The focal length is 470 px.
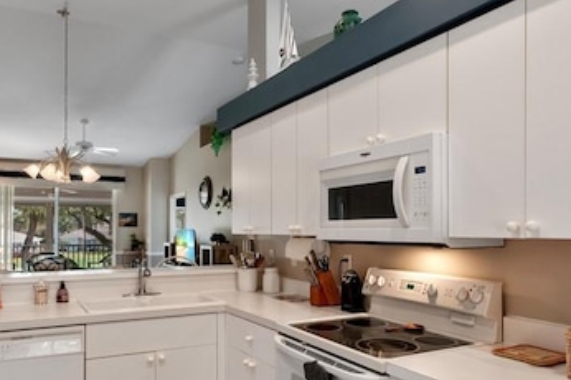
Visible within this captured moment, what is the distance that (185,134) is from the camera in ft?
24.1

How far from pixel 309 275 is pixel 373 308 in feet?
2.26

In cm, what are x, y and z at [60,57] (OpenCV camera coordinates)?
(-220, -128, 461)

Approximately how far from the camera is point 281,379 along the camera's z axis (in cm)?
209

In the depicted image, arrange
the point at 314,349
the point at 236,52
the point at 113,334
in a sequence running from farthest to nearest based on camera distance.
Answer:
the point at 236,52
the point at 113,334
the point at 314,349

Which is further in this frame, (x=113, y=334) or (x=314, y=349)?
(x=113, y=334)

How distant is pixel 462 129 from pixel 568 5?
1.52 ft

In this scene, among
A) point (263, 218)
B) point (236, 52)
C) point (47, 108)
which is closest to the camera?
point (263, 218)

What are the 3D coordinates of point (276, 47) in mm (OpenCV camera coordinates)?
(-70, -908, 3173)

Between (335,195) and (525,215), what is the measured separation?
97 cm

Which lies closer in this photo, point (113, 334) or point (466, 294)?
point (466, 294)

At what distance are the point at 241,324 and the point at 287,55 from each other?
5.46 ft

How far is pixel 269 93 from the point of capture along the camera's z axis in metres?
2.96

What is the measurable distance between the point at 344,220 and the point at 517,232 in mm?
857

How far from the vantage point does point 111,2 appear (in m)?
3.20

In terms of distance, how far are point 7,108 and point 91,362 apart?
4.69 metres

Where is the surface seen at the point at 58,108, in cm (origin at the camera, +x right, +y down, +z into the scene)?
(-290, -102, 596)

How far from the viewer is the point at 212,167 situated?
6389mm

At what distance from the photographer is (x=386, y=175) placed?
205 centimetres

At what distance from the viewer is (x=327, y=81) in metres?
2.51

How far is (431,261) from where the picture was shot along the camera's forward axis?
87.4 inches

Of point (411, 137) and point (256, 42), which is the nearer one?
point (411, 137)

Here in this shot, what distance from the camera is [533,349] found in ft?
5.59
